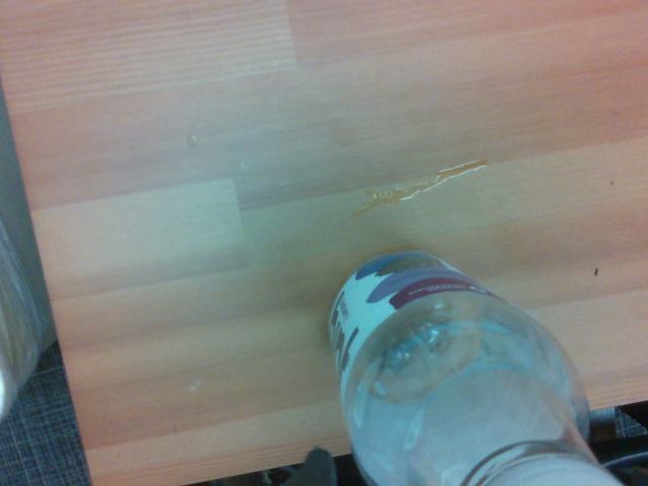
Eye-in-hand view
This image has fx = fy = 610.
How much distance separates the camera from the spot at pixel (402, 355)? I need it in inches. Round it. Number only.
7
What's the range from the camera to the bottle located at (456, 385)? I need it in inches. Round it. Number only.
6
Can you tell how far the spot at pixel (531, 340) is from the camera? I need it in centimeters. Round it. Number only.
17
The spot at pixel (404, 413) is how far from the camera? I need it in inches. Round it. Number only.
6
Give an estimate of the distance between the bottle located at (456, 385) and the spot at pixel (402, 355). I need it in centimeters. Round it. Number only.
2
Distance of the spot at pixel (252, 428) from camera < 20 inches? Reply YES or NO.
YES.
